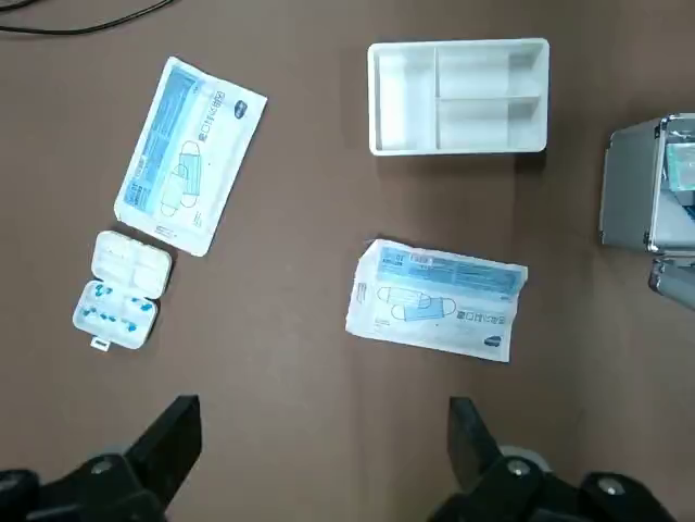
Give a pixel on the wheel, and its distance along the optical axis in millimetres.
Not in this picture

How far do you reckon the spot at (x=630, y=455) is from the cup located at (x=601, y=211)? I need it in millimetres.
Cup not found

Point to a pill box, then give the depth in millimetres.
(x=123, y=287), 617 millimeters

